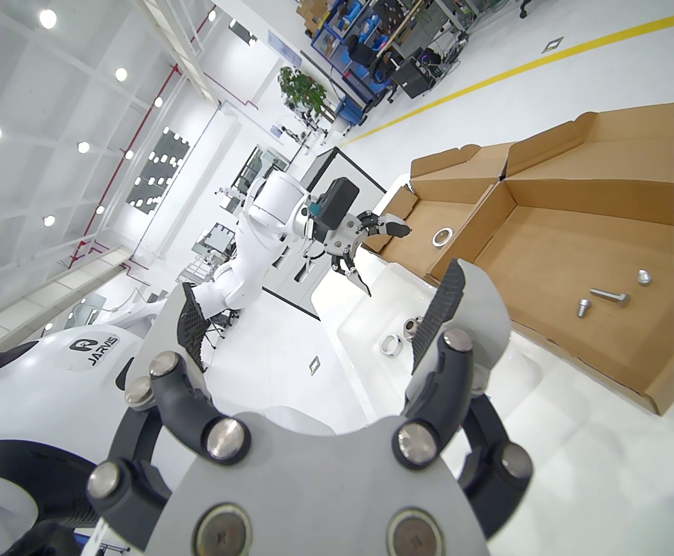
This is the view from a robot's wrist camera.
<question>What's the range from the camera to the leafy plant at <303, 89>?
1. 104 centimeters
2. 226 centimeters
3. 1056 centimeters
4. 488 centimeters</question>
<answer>4</answer>
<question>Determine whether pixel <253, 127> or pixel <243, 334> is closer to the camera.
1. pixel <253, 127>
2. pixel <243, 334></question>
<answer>2</answer>
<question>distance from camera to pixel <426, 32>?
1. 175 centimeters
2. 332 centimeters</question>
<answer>2</answer>
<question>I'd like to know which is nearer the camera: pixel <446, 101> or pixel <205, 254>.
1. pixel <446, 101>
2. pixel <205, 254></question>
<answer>1</answer>
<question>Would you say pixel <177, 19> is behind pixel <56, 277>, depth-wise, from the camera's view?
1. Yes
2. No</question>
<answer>2</answer>
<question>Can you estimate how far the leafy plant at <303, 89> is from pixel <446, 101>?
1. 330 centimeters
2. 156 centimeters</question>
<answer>1</answer>
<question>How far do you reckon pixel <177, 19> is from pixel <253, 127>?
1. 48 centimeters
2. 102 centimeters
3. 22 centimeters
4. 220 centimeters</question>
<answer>4</answer>
